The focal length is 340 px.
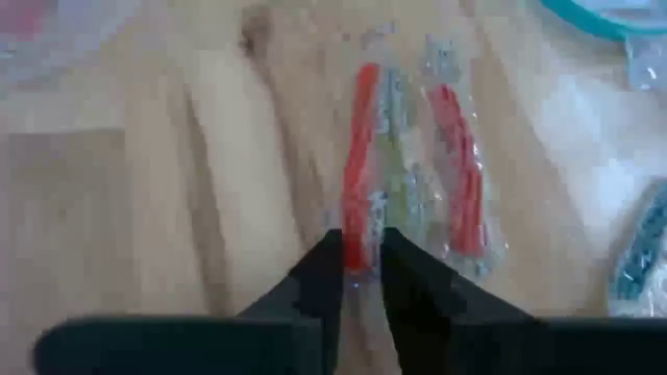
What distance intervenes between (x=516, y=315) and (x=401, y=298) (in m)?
0.028

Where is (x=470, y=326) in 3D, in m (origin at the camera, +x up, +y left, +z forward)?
(-0.020, -0.020, 0.050)

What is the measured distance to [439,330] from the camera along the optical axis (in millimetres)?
61

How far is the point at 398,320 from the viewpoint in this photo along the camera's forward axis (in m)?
0.084

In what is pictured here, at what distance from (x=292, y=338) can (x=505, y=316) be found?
0.133 ft

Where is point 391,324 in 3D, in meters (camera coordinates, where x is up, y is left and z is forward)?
(-0.037, -0.016, 0.092)

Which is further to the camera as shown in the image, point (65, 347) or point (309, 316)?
point (309, 316)

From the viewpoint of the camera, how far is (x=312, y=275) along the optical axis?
71 mm

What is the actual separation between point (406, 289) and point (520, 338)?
0.040 meters

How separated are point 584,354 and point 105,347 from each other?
0.050 m

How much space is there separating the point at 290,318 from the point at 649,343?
46mm

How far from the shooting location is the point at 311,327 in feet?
0.131

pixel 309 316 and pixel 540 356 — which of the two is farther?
pixel 309 316

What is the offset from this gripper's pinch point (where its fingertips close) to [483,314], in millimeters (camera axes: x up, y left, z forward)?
(-3, -15, -52)

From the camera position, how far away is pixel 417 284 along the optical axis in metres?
0.070

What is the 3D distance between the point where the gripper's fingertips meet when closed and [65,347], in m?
0.084

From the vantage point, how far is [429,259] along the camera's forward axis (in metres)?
0.080

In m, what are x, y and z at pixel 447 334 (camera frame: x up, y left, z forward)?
(-0.025, -0.019, 0.057)

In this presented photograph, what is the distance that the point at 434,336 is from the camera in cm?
6.3

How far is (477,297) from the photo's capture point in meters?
0.063

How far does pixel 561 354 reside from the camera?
0.115ft
